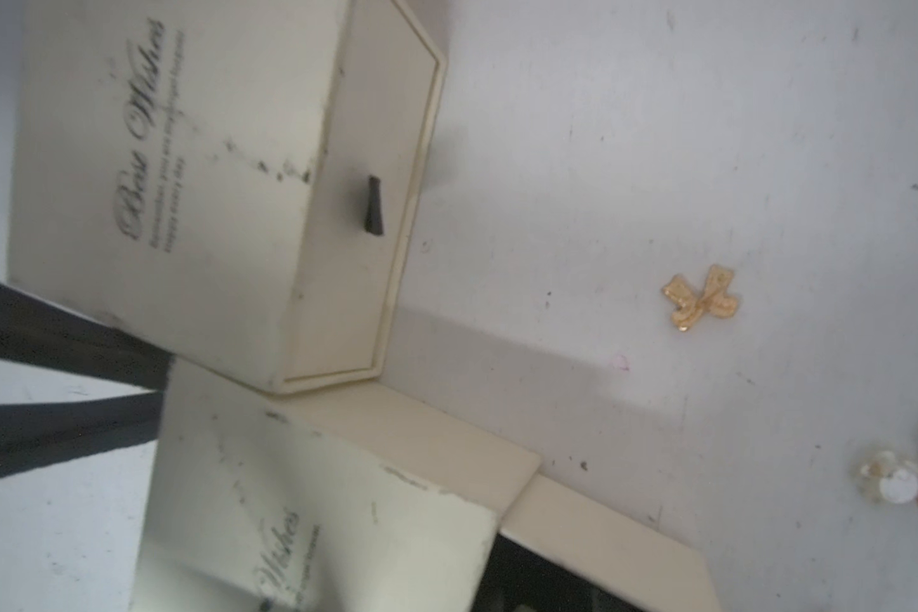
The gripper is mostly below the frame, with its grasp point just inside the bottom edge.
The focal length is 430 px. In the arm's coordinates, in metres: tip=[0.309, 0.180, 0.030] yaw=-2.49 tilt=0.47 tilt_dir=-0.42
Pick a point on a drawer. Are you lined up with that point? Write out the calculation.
Drawer: pixel (224, 97)
Where the gripper would land: (541, 558)
Error right in the picture ≈ -0.063 m
Error up in the picture ≈ 0.102 m
Picture right, in the arm's axes = (cos(yaw), sin(yaw)) = (cos(-2.49), sin(-2.49)) = (-0.795, -0.606)
Picture up, in the arm's axes = (-sin(yaw), cos(yaw)) = (0.606, -0.795)
Move = error right · picture right + error up · picture up = -0.063 · (-0.795, -0.606) + 0.102 · (0.606, -0.795) = (0.112, -0.043) m
New position = tip + move = (0.309, 0.180) + (0.112, -0.043) = (0.421, 0.137) m
Length of the move = √(0.112² + (-0.043)²) = 0.120 m
Lined up (within 0.02 m)? 0.120 ≥ 0.02, so no
